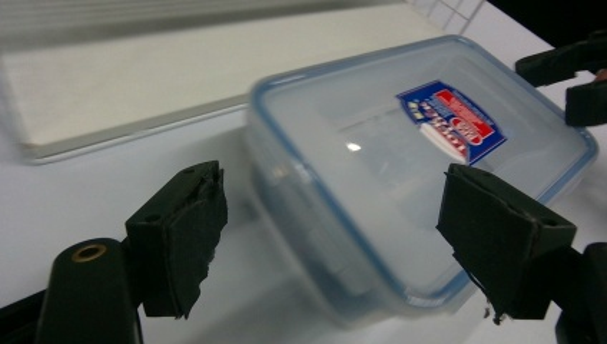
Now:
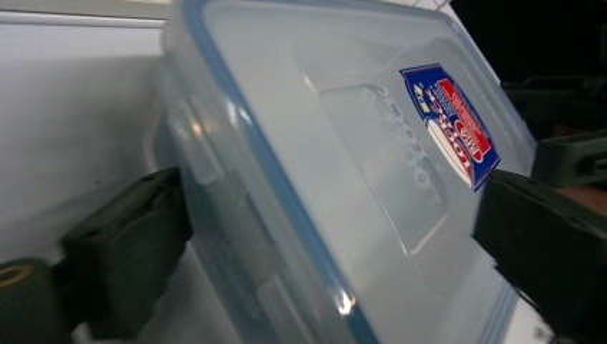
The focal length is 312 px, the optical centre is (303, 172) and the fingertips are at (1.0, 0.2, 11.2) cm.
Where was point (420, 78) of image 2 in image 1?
[416, 96]
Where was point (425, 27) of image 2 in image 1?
[429, 54]
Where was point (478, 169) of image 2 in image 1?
[475, 150]
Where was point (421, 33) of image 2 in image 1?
[424, 60]
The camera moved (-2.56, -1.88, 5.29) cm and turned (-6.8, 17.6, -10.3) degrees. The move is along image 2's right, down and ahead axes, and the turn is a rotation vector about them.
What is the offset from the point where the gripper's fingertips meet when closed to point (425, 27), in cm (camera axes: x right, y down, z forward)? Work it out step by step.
Match in image 1: (429, 54)
Lens distortion: small
Without the rotation = (429, 54) rotated by (6.8, -17.6, 10.3) degrees = (352, 37)
Disparity in x = 352 - 425 = -73 px
Pixels from centre = 352 - 303 = 49 px
Depth = (focal length * move right - pixels from centre * move ahead) / disparity = (312 * (-2.56) - 49 * 5.29) / (-73) = (-798.72 - 259.21) / (-73) = -1057.93 / (-73) = 14.5 cm
Right of the camera = (x - centre x) * depth / focal length = (425 - 303) * 14.5 / 312 = 5.7 cm
Down from the camera = (y - centre y) * depth / focal length = (27 - 172) * 14.5 / 312 = -6.7 cm
Offset = (right, down, depth) - fingertips = (5.7, -6.7, 14.5) - (1.0, 0.2, 11.2) = (4.7, -6.9, 3.3) cm
Would the fingertips close on that exact spot? no
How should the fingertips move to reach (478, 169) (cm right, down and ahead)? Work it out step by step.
Match in image 1: (475, 150)
Lens distortion: small
Without the rotation = (475, 150) rotated by (6.8, -17.6, 10.3) degrees = (371, 137)
Disparity in x = 371 - 478 = -107 px
Pixels from centre = 371 - 303 = 68 px
Depth = (focal length * move right - pixels from centre * move ahead) / disparity = (312 * (-2.56) - 68 * 5.29) / (-107) = (-798.72 - 359.72) / (-107) = -1158.44 / (-107) = 10.8 cm
Right of the camera = (x - centre x) * depth / focal length = (478 - 303) * 10.8 / 312 = 6.1 cm
Down from the camera = (y - centre y) * depth / focal length = (169 - 172) * 10.8 / 312 = -0.1 cm
Offset = (right, down, depth) - fingertips = (6.1, -0.1, 10.8) - (1.0, 0.2, 11.2) = (5.1, -0.3, -0.4) cm
Would the fingertips close on that exact spot? no
